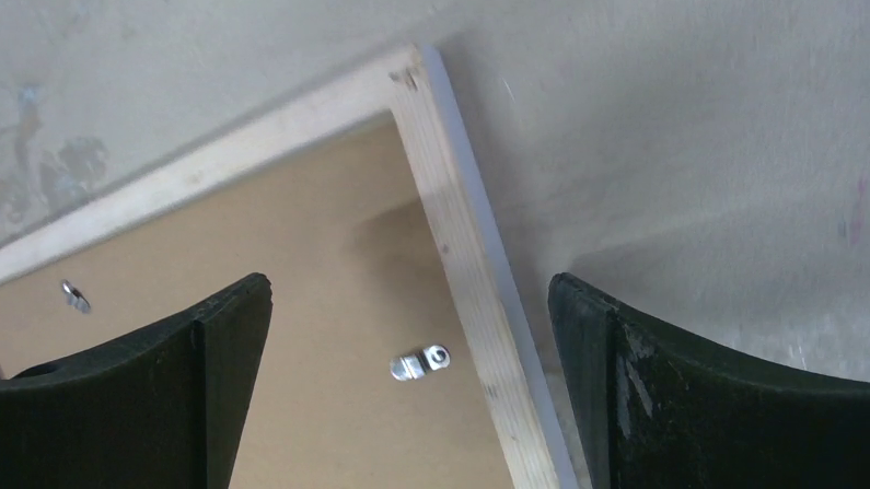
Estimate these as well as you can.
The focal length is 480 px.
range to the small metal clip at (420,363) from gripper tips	4.6 cm
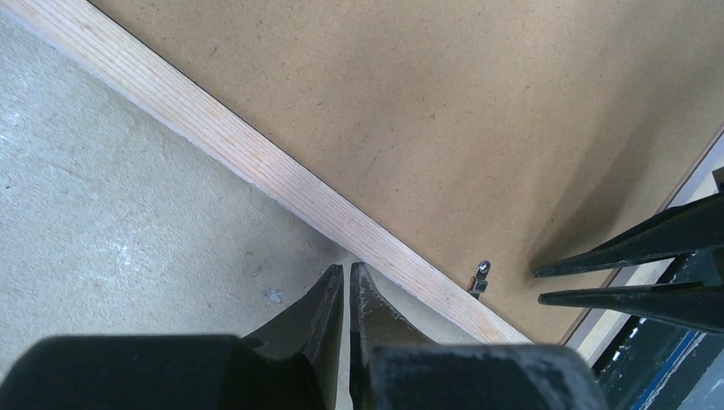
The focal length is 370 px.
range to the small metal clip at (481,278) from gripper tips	7.2 cm
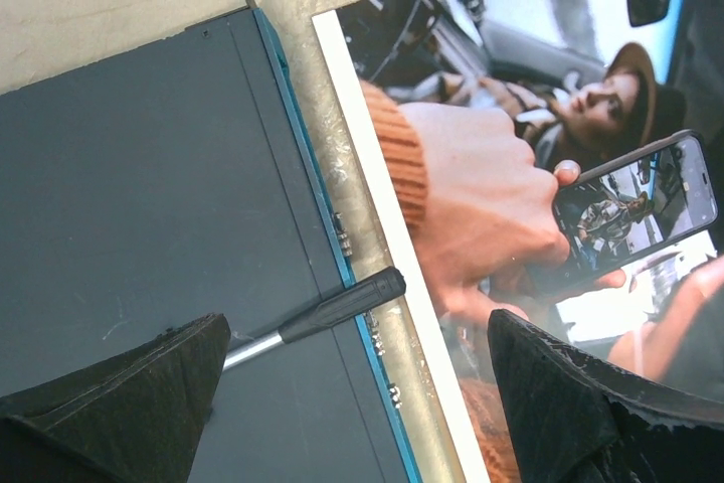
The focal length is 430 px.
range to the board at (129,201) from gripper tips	19.2 cm
